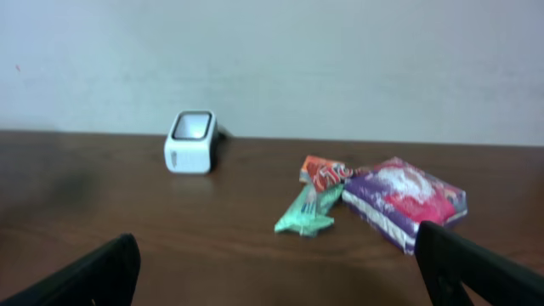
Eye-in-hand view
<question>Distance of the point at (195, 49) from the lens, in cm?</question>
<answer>59.1 cm or so.</answer>
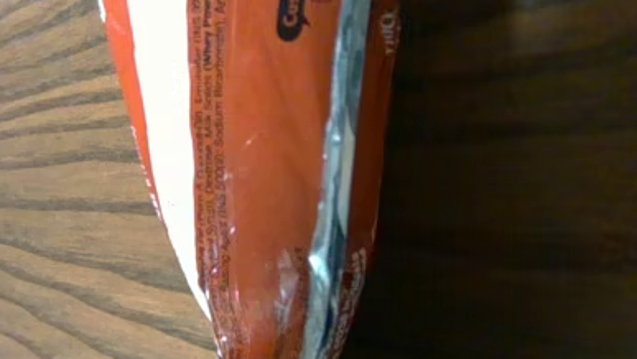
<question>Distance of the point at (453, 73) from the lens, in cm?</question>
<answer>7.4 cm or so.</answer>
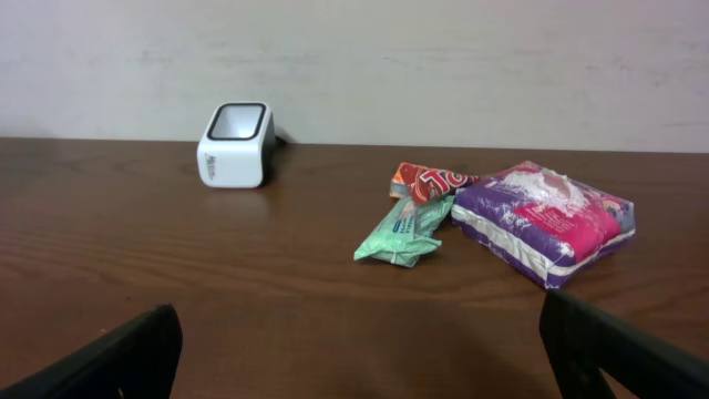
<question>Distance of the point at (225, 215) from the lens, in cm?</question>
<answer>44.7 cm or so.</answer>
